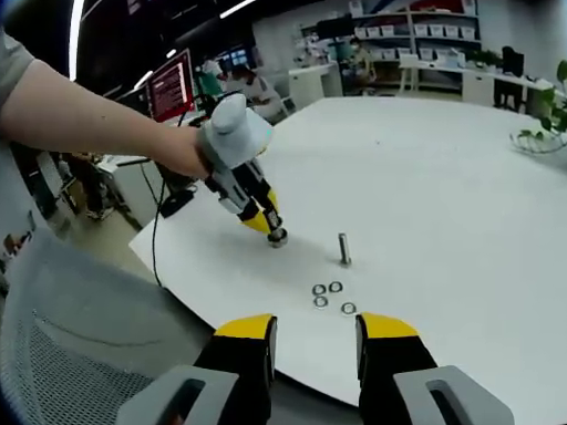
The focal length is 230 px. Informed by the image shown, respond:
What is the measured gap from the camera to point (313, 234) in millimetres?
397

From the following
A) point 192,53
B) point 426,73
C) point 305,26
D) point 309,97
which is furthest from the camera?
point 305,26

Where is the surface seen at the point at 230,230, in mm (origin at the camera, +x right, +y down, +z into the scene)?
(-108, 37, 472)

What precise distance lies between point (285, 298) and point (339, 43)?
13.906 ft

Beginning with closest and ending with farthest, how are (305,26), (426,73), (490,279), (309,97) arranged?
(490,279) < (309,97) < (426,73) < (305,26)

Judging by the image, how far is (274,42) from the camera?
4473mm

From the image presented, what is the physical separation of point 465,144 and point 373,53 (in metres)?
5.185

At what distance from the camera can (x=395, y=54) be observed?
3.812 metres

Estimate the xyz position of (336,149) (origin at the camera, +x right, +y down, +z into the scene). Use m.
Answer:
(0.146, -0.177, 0.632)

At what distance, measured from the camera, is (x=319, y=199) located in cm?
47.1

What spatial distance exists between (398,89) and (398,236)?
5.029m

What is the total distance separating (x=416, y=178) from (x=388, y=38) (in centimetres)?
531.2

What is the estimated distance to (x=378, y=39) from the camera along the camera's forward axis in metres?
3.841

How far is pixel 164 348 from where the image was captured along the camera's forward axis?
292 mm

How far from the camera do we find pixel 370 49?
410.1 centimetres

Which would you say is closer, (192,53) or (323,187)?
(323,187)

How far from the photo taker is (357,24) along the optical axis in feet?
12.870

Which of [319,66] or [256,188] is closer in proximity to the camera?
[256,188]

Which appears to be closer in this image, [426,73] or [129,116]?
[129,116]

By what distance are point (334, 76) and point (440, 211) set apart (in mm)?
3981

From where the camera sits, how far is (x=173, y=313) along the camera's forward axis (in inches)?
13.77

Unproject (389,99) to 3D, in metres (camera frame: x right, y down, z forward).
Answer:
(0.506, -0.563, 0.971)

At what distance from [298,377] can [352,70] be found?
4.533 metres
